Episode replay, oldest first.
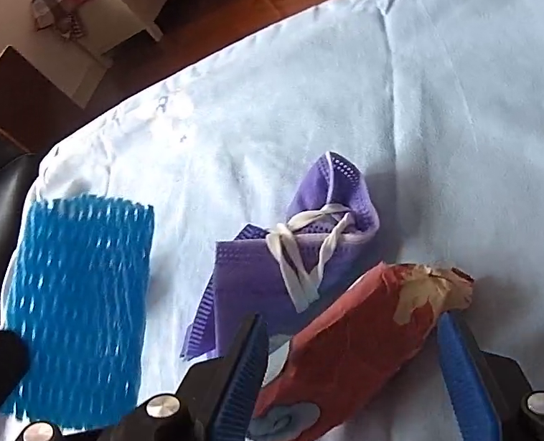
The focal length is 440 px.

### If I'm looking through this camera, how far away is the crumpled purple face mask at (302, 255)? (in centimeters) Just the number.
15.6

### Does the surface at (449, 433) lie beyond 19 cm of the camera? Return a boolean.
False

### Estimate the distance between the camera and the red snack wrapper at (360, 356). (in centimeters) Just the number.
12.7

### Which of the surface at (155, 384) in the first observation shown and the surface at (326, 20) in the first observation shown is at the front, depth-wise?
surface at (155, 384) in the first observation shown

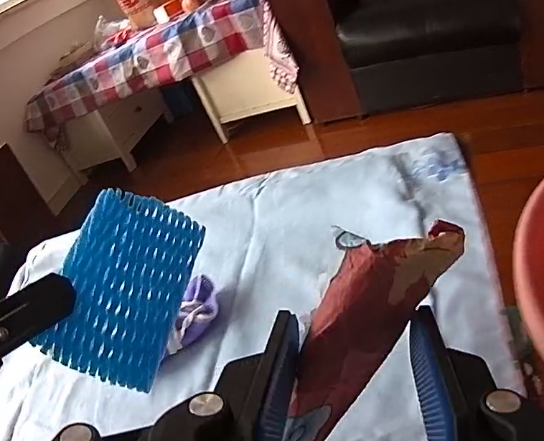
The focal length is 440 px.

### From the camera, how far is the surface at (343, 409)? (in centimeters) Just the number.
12.2

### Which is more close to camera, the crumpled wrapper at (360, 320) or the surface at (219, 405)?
surface at (219, 405)

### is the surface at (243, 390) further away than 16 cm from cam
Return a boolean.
False

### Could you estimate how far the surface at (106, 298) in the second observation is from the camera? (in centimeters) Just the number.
18.1

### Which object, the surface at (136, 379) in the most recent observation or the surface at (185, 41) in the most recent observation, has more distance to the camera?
surface at (185, 41) in the most recent observation

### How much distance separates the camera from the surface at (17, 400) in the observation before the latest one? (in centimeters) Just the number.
13.0

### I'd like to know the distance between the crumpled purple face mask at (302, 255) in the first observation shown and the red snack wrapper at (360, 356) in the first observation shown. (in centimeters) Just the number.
4.3

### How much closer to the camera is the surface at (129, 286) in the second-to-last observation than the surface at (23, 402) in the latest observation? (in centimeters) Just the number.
17.2

